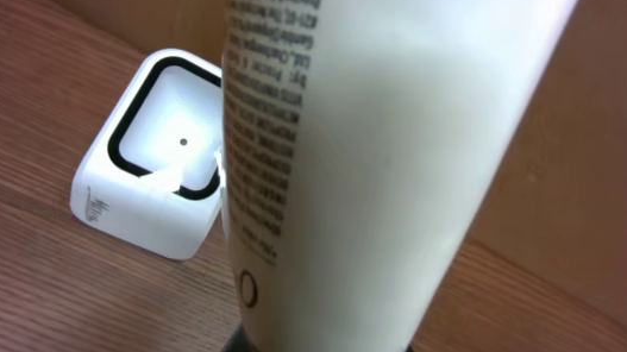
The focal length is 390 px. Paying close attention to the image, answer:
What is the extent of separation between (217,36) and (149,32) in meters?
0.071

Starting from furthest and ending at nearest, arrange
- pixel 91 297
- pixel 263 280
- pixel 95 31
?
pixel 95 31
pixel 91 297
pixel 263 280

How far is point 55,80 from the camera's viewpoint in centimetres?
31.0

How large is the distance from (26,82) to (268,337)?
333mm

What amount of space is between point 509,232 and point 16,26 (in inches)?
20.03

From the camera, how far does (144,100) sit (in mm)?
250

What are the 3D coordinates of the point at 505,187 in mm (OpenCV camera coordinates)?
(188, 11, 376)

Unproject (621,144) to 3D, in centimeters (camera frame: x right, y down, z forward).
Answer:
(24.4, -2.5, 30.0)

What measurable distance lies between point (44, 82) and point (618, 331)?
2.217ft

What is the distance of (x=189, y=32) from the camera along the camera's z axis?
33.9 cm

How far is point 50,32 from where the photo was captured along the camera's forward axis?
0.326 meters

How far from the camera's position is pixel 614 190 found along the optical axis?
340mm

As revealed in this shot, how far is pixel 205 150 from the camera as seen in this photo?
25.9 centimetres

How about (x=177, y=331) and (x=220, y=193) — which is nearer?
(x=220, y=193)

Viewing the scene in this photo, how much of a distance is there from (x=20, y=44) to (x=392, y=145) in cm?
37.4

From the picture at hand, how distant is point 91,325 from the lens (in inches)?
9.87

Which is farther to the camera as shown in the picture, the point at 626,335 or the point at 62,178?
the point at 626,335

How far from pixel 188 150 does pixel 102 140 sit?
0.051 m

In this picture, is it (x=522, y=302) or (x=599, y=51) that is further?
(x=522, y=302)

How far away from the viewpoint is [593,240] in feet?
1.299

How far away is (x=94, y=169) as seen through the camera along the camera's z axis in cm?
23.3

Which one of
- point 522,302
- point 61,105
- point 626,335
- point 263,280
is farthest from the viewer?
point 626,335

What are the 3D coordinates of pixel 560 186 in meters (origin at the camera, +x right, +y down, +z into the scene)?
(0.229, 0.009, 0.353)
